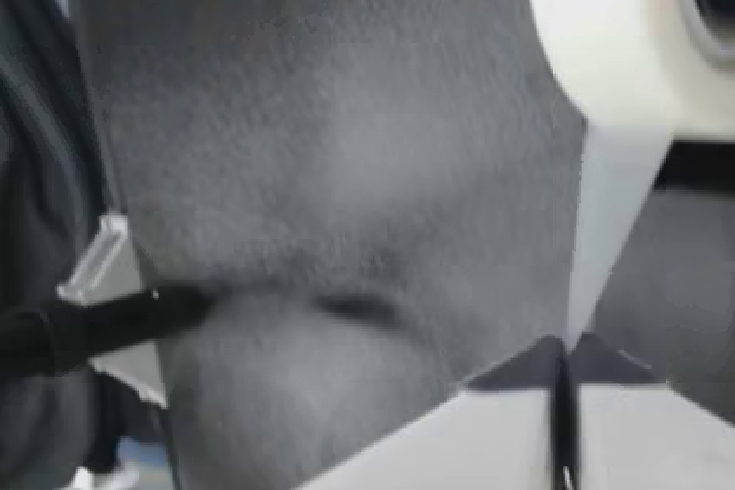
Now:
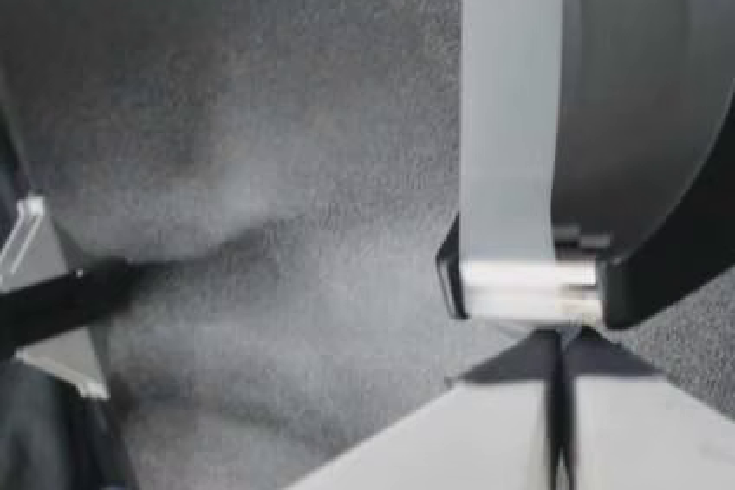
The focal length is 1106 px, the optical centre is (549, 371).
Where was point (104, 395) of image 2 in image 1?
[163, 403]
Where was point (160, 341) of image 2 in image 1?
[225, 366]
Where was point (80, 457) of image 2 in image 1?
[105, 411]
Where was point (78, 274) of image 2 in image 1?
[154, 294]
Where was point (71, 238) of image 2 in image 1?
[151, 259]
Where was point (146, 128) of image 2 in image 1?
[238, 181]
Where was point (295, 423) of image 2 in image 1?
hidden
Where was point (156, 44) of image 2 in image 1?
[259, 111]
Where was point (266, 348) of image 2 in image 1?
[329, 397]
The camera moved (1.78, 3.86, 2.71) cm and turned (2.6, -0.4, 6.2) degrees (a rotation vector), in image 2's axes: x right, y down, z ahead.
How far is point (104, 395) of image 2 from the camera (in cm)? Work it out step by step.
Same point in image 1: (163, 403)
Lens distortion: small
Without the rotation = (163, 403) rotated by (-2.6, 0.4, -6.2) degrees = (179, 494)
Shift in y = 494 − 395 = 99 px
Pixels from centre = 494 − 371 = 123 px
Depth = (focal length × move down − pixels from centre × move ahead) ÷ shift = (1106 × 3.86 − 123 × 2.71) ÷ 99 = (4269.16 − 333.33) ÷ 99 = 3935.83 ÷ 99 = 39.8 cm
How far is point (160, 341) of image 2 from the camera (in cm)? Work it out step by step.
Same point in image 1: (225, 366)
Lens distortion: small
Without the rotation = (225, 366) rotated by (-2.6, 0.4, -6.2) degrees = (237, 451)
Shift in y = 451 − 341 = 110 px
Pixels from centre = 451 − 371 = 80 px
Depth = (focal length × move down − pixels from centre × move ahead) ÷ shift = (1106 × 3.86 − 80 × 2.71) ÷ 110 = (4269.16 − 216.8) ÷ 110 = 4052.36 ÷ 110 = 36.8 cm
